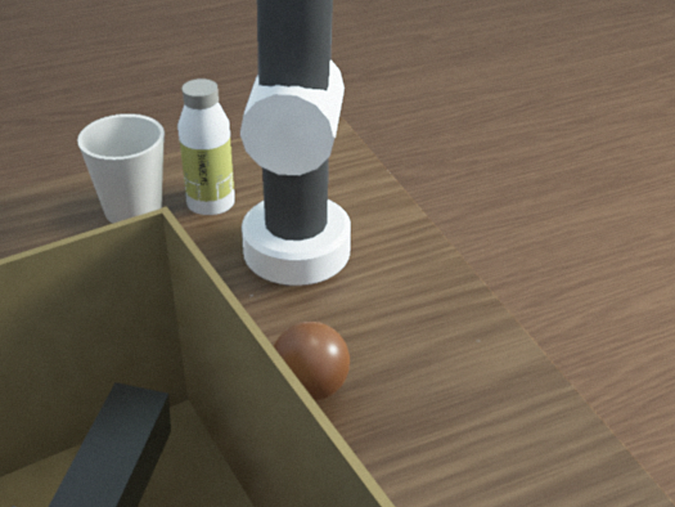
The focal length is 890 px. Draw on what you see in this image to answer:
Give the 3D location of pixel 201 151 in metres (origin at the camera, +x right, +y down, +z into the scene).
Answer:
(-0.119, -0.089, 0.769)

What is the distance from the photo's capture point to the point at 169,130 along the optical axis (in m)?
2.08

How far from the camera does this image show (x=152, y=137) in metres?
0.79

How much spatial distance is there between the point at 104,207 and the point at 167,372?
239 millimetres

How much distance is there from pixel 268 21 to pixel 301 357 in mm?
233

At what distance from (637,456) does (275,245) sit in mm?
876

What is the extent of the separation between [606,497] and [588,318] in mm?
1058

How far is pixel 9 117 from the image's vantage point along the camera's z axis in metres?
2.12

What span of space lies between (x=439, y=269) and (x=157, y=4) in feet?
6.97

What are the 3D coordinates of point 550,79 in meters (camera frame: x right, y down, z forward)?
(0.549, -0.449, 2.300)

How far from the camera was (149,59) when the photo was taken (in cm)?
236.3

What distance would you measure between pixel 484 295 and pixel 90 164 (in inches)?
13.80

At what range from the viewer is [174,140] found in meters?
2.05

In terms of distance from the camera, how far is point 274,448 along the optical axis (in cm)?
48.2

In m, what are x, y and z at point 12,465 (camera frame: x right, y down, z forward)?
(-0.215, 0.140, 0.579)

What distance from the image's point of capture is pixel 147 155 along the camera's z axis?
750 millimetres

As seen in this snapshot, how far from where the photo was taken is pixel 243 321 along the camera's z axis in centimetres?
45.8

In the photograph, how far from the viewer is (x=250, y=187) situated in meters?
0.85
